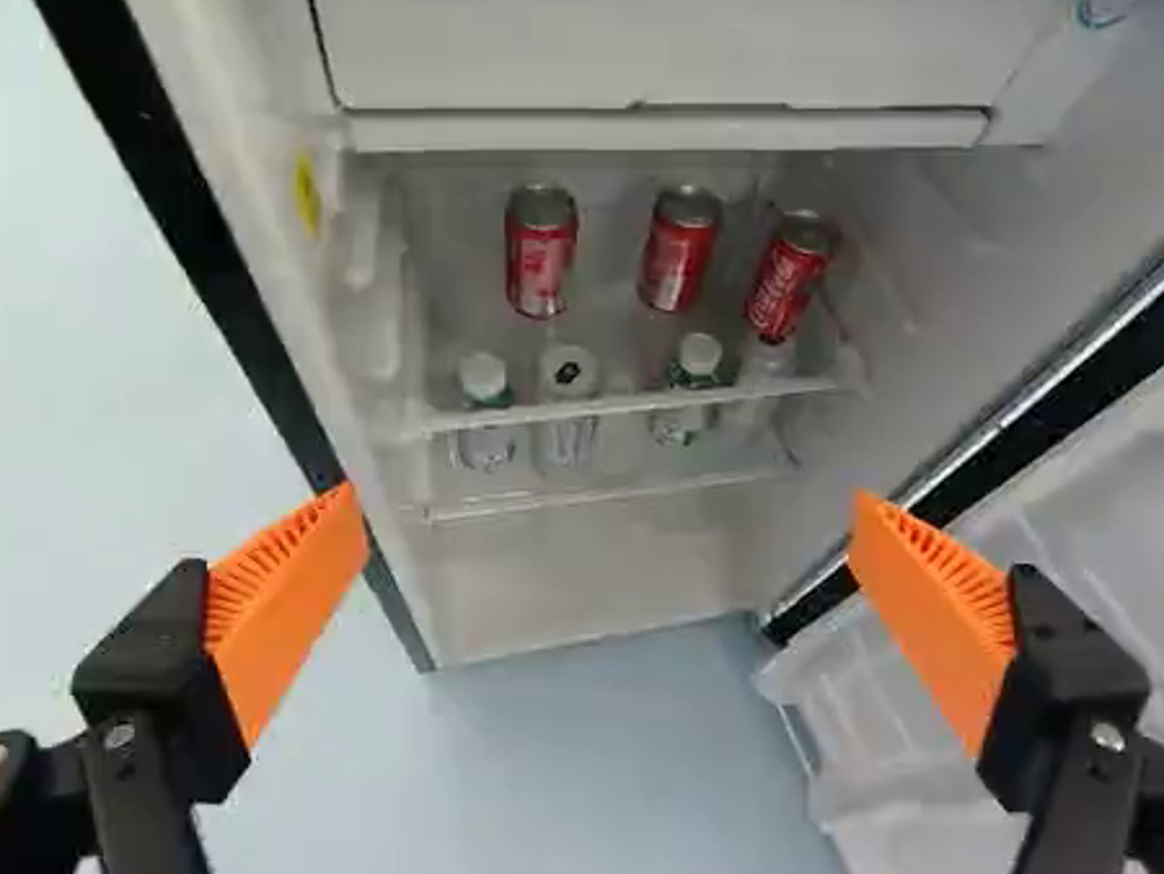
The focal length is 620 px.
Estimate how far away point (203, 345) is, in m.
0.92
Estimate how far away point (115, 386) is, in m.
0.86
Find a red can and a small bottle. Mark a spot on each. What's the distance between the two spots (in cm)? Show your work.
Red can: pixel (684, 226), depth ≈ 48.6 cm
Small bottle: pixel (482, 376), depth ≈ 53.7 cm
Offset in the image plane ≈ 20.7 cm
Depth offset = 53.7 - 48.6 = 5.1 cm
Distance = sqrt(offset in the image plane^2 + depth offset^2) = sqrt(20.7^2 + 5.1^2) = 21.3 cm
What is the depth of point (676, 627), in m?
0.78
